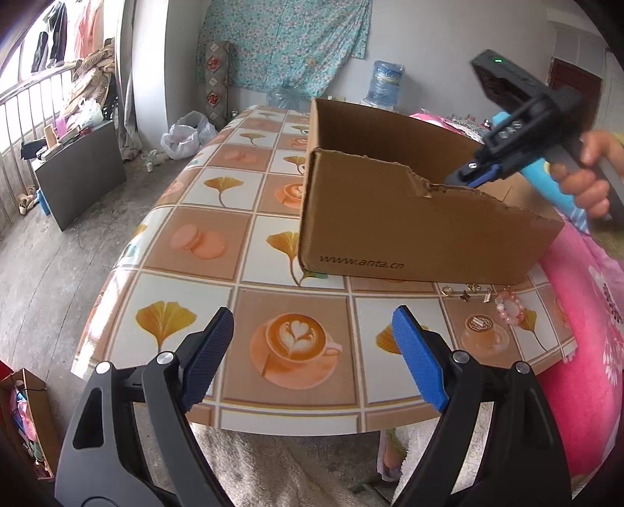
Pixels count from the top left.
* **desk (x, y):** 203,218
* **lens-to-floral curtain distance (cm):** 136.7
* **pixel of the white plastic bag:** 187,135
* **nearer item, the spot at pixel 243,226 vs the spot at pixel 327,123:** spot at pixel 243,226
